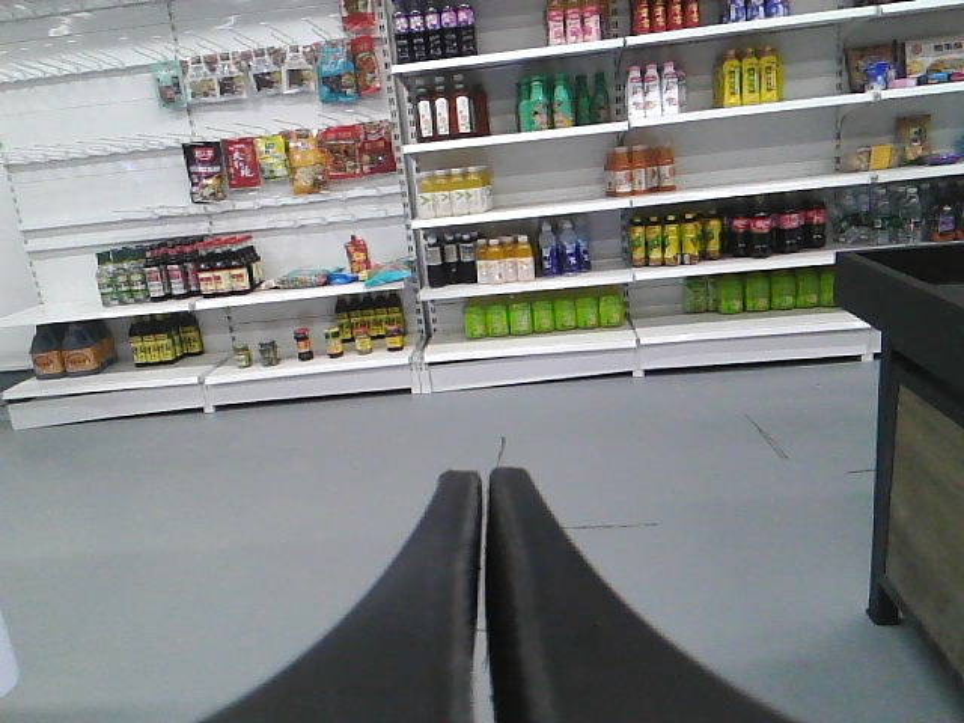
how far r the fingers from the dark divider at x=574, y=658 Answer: 53 mm
